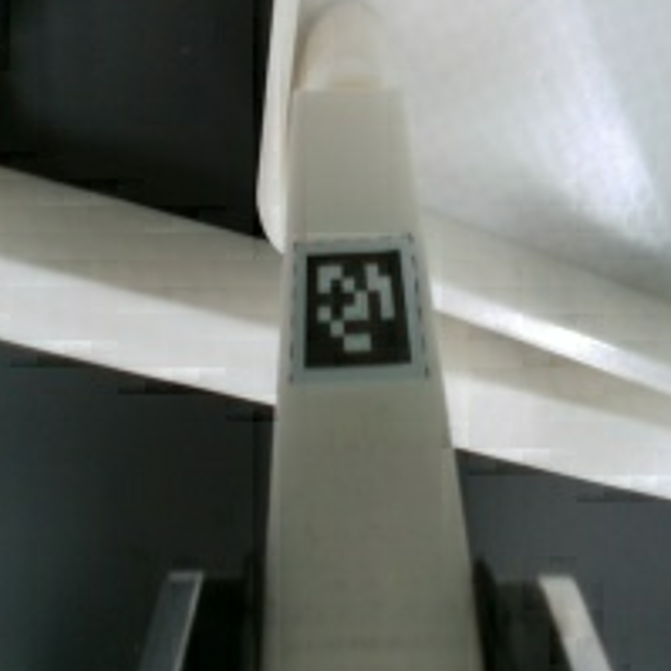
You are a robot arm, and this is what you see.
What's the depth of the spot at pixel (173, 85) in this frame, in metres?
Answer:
0.186 m
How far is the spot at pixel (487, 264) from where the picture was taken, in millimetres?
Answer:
208 mm
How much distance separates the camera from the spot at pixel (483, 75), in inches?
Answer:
7.2 in
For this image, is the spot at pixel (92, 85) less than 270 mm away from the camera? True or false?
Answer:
True
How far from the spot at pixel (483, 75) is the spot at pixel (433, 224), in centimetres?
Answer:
3.6 cm
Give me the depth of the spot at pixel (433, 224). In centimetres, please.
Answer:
20.3 cm
